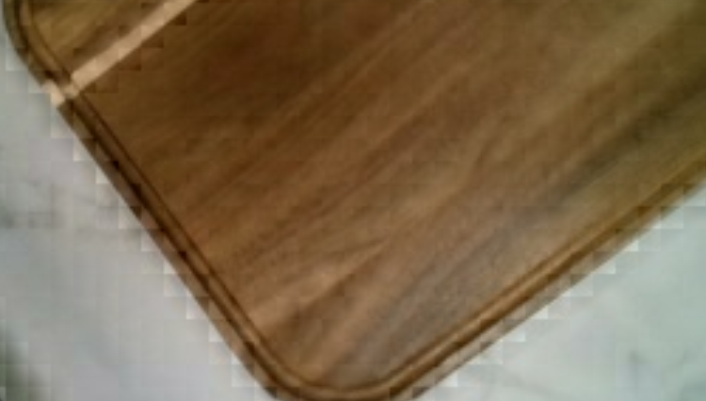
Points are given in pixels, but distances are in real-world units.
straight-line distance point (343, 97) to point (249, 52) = 2 in.
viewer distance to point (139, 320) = 17 in.
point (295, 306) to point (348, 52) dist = 5 in.
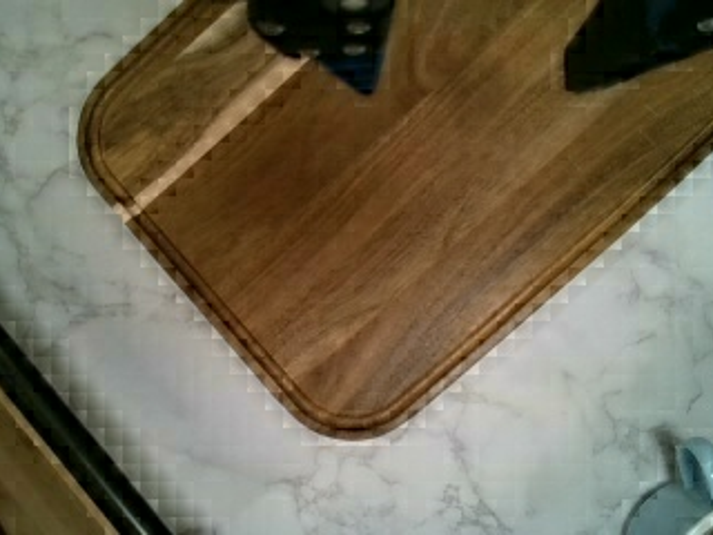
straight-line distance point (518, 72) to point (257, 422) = 11 in.
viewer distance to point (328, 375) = 18 in.
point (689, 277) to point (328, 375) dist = 9 in.
